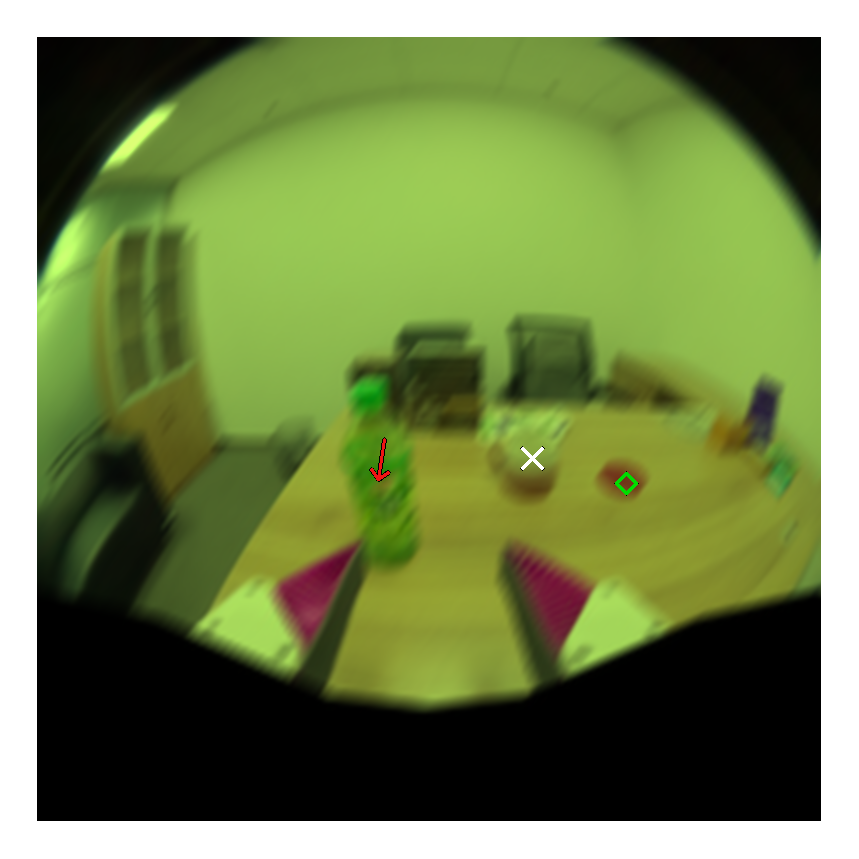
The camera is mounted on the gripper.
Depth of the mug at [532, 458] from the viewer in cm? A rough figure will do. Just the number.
39
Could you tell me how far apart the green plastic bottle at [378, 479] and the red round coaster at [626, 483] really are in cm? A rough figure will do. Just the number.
40
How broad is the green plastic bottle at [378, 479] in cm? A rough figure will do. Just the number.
5
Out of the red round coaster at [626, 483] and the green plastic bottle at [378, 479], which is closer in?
green plastic bottle
